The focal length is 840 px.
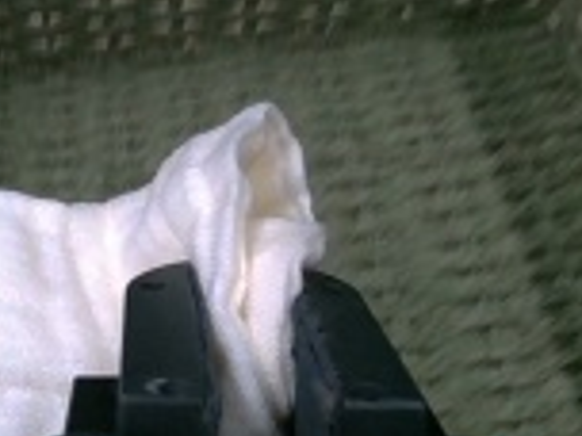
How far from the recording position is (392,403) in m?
0.074

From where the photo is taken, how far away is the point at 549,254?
0.286m

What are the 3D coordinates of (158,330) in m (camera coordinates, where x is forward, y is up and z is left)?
(0.082, -0.011, 0.013)

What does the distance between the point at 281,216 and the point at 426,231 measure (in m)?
0.188

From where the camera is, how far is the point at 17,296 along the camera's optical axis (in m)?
0.089

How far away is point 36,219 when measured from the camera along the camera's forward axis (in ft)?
0.316

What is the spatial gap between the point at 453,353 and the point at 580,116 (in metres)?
0.110

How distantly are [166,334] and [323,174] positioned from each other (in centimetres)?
21.9

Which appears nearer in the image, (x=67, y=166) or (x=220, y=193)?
(x=220, y=193)

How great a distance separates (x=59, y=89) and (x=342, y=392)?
0.850ft

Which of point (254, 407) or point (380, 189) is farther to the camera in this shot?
point (380, 189)

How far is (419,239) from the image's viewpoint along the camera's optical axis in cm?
28.5

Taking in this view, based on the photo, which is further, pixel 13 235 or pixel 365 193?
pixel 365 193

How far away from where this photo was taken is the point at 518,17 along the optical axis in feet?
1.121

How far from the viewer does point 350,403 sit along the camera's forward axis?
0.073 meters

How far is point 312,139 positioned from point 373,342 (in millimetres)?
224

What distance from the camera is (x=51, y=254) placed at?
3.68 inches

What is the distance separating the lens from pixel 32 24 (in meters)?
0.293

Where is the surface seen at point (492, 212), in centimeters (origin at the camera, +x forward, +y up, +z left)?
(29.5, 0.1, -6.6)

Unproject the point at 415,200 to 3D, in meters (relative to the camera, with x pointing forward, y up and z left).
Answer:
(0.295, 0.005, -0.041)

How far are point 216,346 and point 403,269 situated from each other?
0.629 feet
